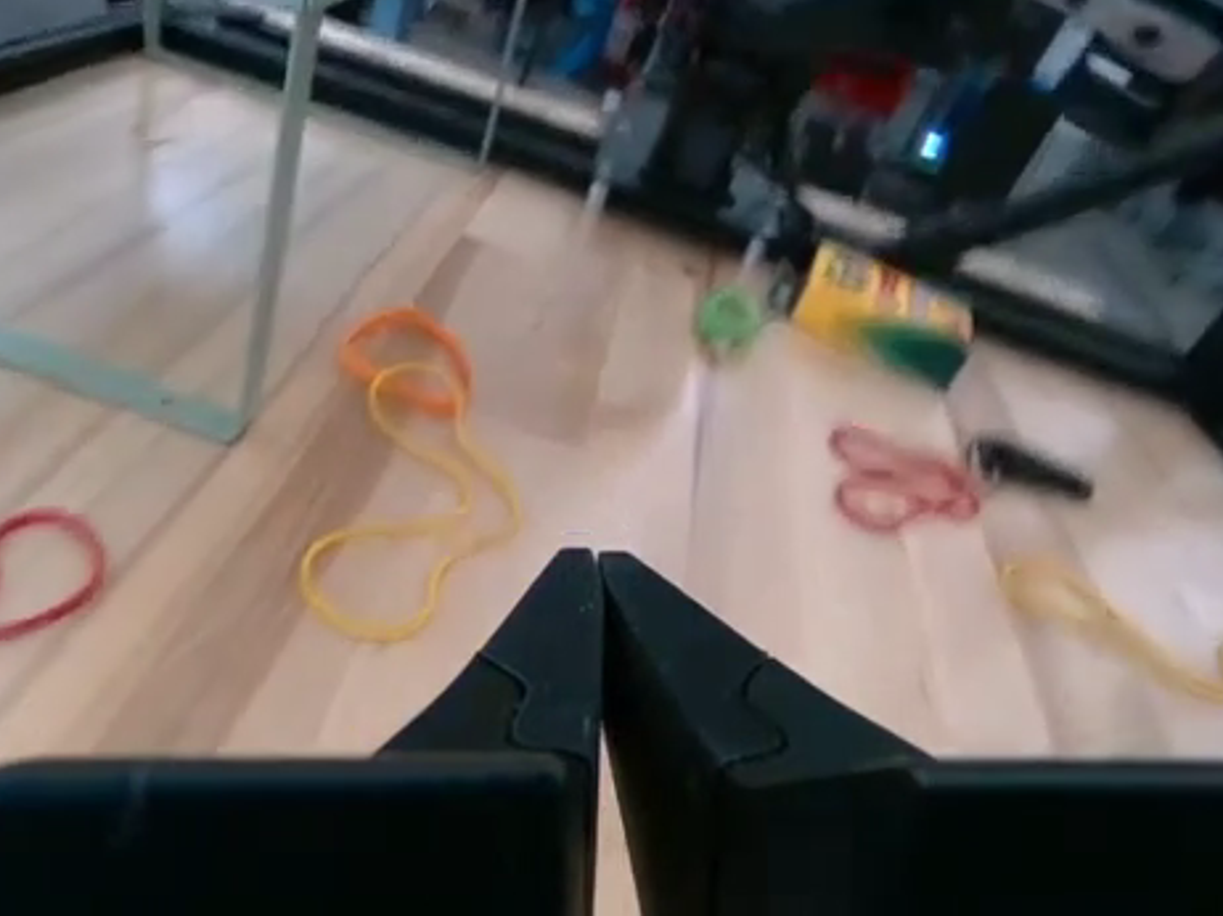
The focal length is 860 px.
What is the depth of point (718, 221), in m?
0.539
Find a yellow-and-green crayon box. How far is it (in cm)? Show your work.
Position in the image: (869, 311)
Edges: (804, 283), (967, 348)
Span in pixels = √((967 - 804)² + (348 - 283)²) = 175 px
True span ≈ 9.4 cm
Depth = focal length · true span / span in pixels = 860 · 9.4 / 175 = 46.2 cm
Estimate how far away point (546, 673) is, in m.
0.072
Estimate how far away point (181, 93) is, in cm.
51.0
